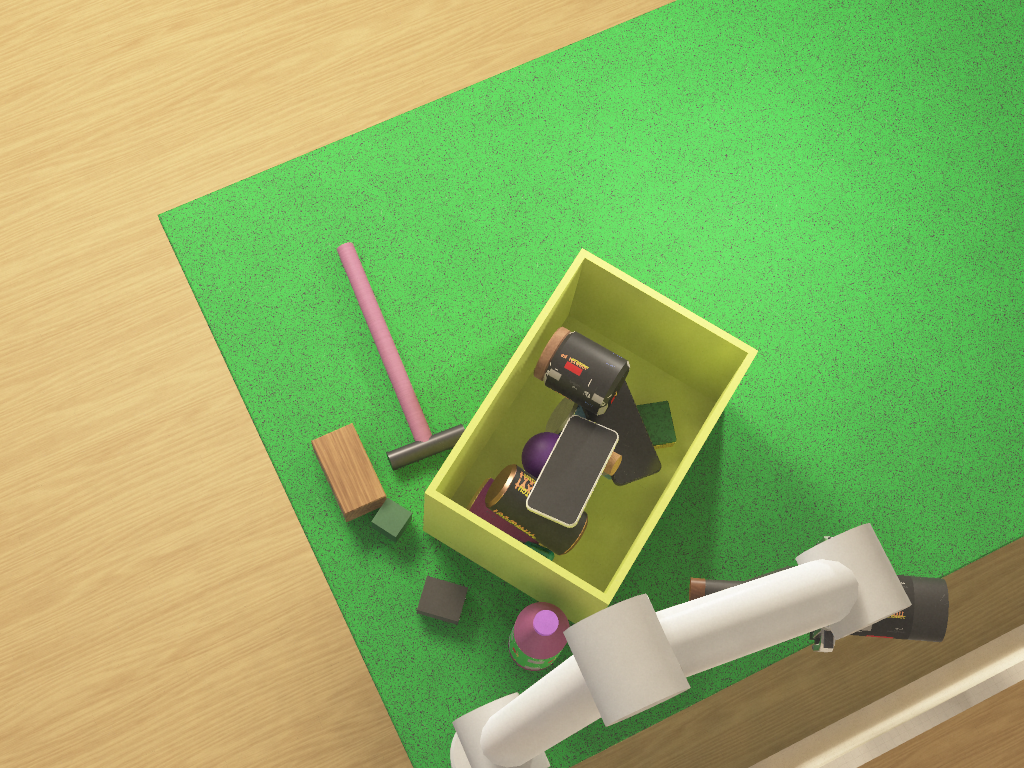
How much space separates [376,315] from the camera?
2193mm

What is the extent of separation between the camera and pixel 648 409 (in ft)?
7.12

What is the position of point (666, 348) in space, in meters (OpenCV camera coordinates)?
(0.209, -0.048, 2.141)

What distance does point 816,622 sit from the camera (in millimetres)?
1572

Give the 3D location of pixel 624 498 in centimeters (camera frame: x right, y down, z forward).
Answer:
(15.4, 15.6, 216.0)

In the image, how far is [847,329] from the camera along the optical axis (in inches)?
88.89

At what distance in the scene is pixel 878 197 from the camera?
2323mm

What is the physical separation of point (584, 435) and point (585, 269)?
21.9 centimetres

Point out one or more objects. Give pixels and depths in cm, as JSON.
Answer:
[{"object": "block", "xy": [349, 472], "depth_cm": 209.9}, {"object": "jar", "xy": [581, 370], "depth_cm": 198.6}]

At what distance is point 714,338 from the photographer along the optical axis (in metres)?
2.02

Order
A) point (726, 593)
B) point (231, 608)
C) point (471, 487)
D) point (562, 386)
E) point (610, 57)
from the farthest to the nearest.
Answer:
1. point (231, 608)
2. point (610, 57)
3. point (471, 487)
4. point (562, 386)
5. point (726, 593)

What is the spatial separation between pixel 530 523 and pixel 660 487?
0.25 metres

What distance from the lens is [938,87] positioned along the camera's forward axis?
238.4cm

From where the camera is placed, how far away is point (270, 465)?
10.107ft

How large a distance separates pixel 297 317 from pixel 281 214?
15.8 centimetres

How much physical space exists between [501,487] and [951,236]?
2.654 feet

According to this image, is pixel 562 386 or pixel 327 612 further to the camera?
pixel 327 612

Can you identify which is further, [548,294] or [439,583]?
[548,294]
